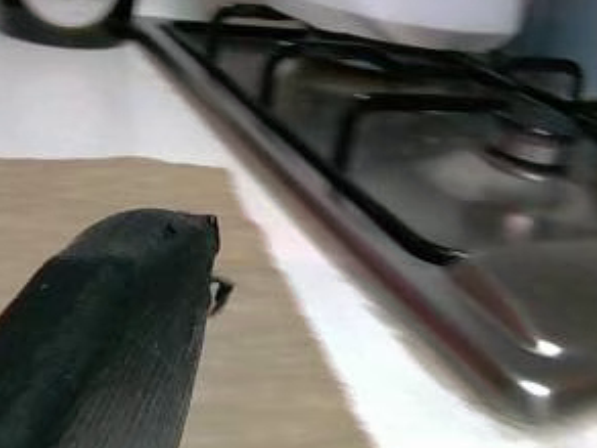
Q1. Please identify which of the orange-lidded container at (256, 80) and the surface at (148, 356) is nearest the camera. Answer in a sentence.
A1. I don't see the orange-lidded container anywhere in the frame.

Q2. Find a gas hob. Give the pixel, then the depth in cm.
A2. (516, 189), 38.2 cm

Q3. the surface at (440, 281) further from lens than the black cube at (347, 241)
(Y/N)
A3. This image doesn't seem to have a black cube in it.

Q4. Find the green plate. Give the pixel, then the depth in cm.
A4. There isn't a green plate in this view.

